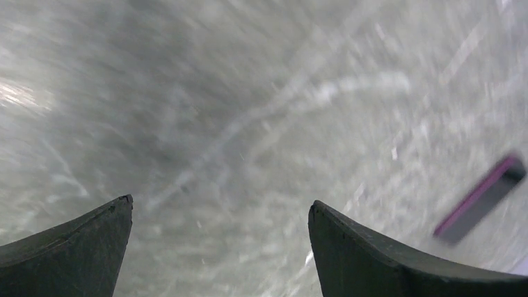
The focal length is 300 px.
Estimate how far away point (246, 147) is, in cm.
23.4
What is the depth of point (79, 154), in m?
0.190
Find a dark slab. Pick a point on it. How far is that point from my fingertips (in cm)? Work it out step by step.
Where the fingertips would meet: pixel (219, 204), depth ~ 14.9 cm
Dark slab: pixel (481, 198), depth ~ 40.8 cm
Forward = object depth - fingertip depth = 40.8 - 14.9 = 25.9 cm
Right of the fingertips ~ 34.8 cm
Down from the fingertips ~ 2.3 cm
Straight-line distance = sqrt(forward**2 + right**2 + down**2) = sqrt(25.9**2 + 34.8**2 + 2.3**2) = 43.4 cm
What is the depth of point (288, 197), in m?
0.276
